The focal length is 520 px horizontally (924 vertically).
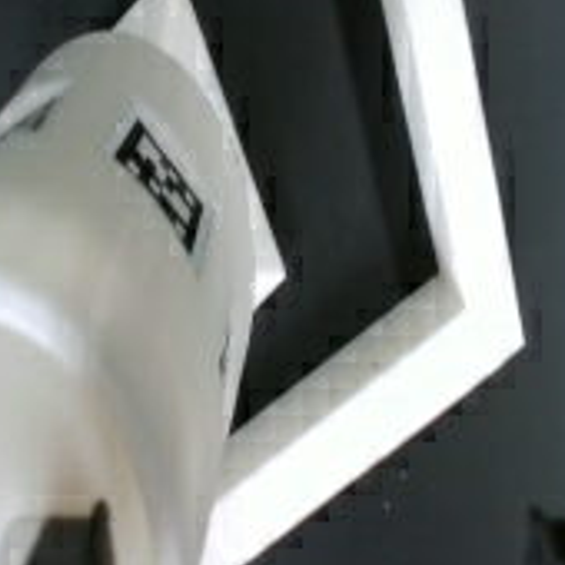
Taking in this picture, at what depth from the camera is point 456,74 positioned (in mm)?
197

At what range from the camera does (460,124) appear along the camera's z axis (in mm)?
201

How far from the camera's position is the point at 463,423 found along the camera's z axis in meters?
0.26

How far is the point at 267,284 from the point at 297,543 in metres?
0.08

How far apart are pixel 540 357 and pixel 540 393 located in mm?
11

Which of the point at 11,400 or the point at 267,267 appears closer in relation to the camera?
the point at 11,400

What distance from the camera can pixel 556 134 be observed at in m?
0.24

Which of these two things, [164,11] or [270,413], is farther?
[270,413]

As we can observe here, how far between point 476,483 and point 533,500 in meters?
0.03

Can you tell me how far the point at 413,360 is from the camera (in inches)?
8.50

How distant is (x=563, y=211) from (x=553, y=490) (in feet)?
0.27

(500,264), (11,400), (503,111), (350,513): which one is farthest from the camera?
(350,513)

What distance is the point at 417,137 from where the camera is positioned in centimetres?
21.9

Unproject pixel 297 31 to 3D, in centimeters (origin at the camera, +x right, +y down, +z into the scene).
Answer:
(0.6, -5.9, 22.0)

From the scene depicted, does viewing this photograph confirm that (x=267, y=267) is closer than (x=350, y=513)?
Yes

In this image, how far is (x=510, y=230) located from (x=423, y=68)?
0.251 ft

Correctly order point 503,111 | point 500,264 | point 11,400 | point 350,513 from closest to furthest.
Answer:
point 11,400 → point 500,264 → point 503,111 → point 350,513

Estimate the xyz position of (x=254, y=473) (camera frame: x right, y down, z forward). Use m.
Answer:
(-0.012, 0.045, 0.219)

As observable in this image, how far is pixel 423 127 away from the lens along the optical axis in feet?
0.68

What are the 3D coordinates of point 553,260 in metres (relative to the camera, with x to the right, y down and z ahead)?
(0.126, -0.006, 0.246)

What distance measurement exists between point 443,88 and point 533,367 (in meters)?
0.10

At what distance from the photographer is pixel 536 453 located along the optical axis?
0.26 metres

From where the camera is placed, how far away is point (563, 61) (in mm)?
232
